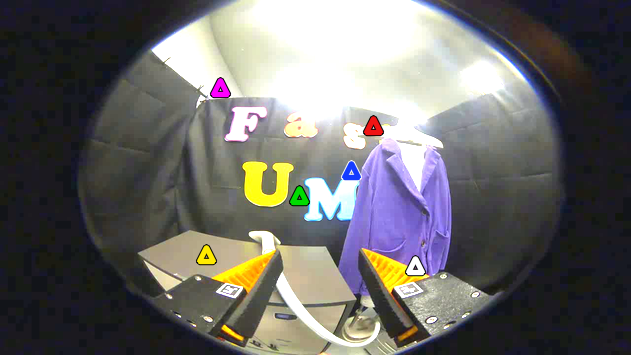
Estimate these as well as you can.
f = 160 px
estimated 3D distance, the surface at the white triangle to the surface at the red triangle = 1182 mm.
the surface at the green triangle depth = 979 mm.
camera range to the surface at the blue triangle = 1078 mm.
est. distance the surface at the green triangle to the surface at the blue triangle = 394 mm.
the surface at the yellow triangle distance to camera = 328 mm.
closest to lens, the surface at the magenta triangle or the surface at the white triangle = The surface at the white triangle.
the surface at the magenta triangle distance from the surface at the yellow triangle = 2096 mm.
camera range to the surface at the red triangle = 1204 mm.
